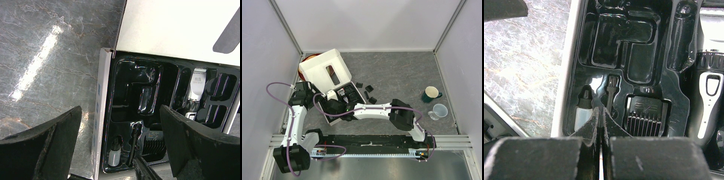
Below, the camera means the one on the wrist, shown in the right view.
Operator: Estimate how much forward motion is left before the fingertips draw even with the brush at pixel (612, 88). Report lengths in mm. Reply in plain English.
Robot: The approach depth from the fingertips to the brush at pixel (612, 88) is about 34 mm.
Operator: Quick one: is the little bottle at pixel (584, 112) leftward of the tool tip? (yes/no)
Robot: yes
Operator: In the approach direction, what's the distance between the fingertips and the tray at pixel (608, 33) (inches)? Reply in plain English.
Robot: Only counting the approach direction, the tray at pixel (608, 33) is forward of the fingertip plane by 4.9 in.
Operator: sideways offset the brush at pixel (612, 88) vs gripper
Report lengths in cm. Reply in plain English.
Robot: Taken left-right from the claw, the brush at pixel (612, 88) is located 1.3 cm right.
